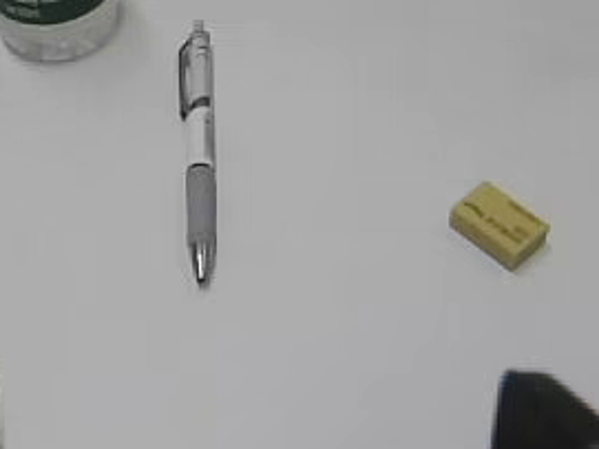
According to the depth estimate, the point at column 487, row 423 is 15.5 inches from the camera.
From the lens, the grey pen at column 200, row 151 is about 18.0 inches away.
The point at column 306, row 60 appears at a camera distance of 19.8 inches.
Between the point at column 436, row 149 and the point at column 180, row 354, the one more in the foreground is the point at column 180, row 354.
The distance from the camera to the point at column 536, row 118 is 19.0 inches.
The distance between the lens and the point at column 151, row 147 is 18.4 inches.
